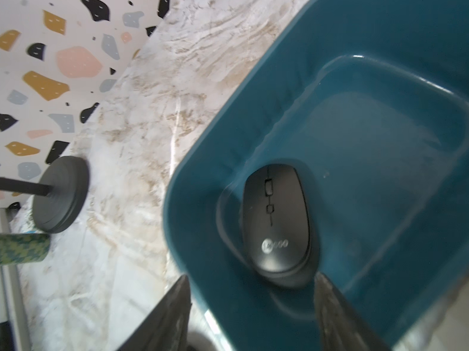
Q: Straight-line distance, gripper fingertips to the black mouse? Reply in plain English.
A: About 6.0 centimeters.
